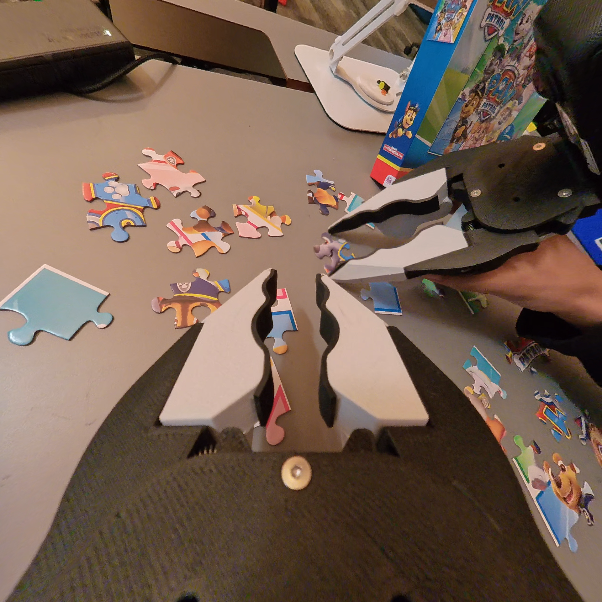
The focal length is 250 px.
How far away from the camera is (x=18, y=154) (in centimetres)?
17.1

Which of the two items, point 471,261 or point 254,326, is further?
point 471,261

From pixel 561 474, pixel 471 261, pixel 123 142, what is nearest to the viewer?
pixel 471 261

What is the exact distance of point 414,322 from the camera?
0.785ft

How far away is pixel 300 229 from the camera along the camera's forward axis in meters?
0.234

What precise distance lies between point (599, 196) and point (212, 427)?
218mm

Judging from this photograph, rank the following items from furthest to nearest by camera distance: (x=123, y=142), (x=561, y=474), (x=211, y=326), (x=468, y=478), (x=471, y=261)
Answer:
(x=561, y=474) → (x=123, y=142) → (x=471, y=261) → (x=211, y=326) → (x=468, y=478)

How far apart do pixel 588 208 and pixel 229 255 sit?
22.2 cm

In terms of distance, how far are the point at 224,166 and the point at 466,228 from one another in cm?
20.6

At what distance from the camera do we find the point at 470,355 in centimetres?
24.8

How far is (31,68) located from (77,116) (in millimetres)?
31

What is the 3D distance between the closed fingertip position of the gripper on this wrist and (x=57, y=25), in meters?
0.266

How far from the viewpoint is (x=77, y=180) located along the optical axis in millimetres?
178

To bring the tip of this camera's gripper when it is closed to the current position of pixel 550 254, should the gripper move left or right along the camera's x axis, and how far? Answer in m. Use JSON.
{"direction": "right", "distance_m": 0.170}

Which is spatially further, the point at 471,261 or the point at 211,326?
the point at 471,261

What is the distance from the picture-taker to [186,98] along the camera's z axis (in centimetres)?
24.7

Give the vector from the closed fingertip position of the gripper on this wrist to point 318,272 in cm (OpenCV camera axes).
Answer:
(1.5, -1.0, 6.9)

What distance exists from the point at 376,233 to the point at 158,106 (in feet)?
0.783

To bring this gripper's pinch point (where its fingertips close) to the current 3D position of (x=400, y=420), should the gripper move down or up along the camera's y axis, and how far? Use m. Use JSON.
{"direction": "down", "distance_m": 0.045}

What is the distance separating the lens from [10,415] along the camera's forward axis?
0.401 ft

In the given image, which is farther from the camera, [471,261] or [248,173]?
[248,173]

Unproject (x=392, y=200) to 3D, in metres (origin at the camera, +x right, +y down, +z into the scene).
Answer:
(0.073, -0.081, 0.202)

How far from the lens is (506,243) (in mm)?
150

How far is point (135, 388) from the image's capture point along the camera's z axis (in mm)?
71

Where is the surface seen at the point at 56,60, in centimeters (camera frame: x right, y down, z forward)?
(-17.7, -17.5, 18.4)

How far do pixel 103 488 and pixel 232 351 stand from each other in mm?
43

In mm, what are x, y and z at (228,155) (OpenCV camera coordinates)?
(-69, -137, 238)
